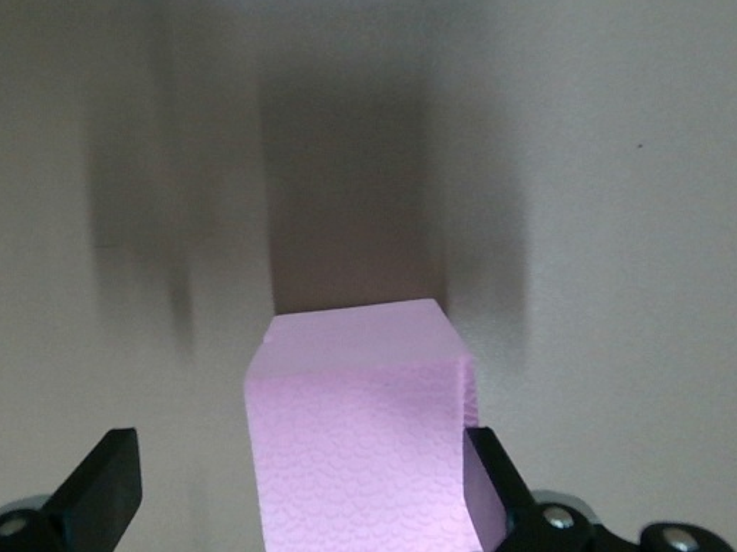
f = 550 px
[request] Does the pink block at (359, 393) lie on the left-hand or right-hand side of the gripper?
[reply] right
